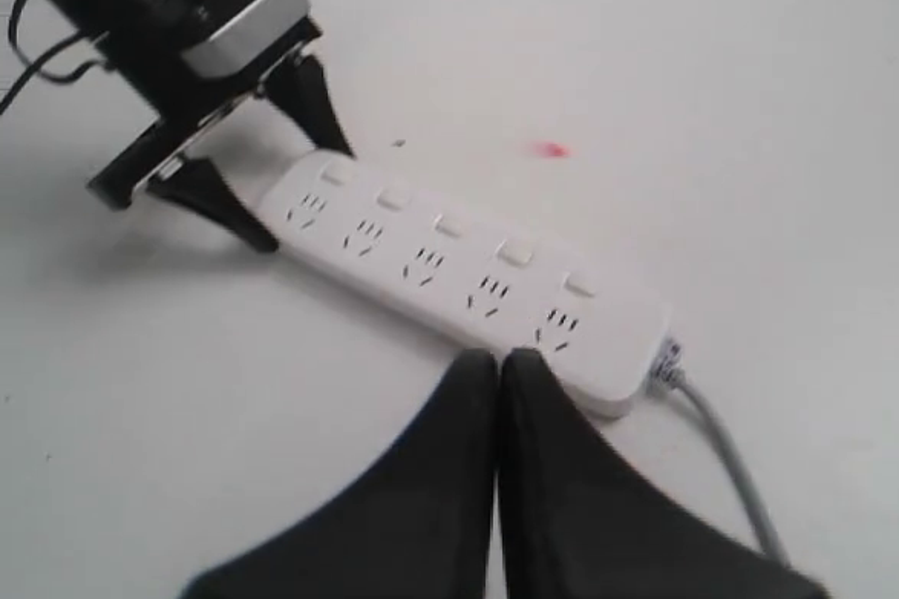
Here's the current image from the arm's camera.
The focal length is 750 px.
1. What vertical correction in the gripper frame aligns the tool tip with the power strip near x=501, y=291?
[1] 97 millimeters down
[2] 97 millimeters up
1
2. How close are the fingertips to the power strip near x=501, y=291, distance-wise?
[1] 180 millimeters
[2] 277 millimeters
2
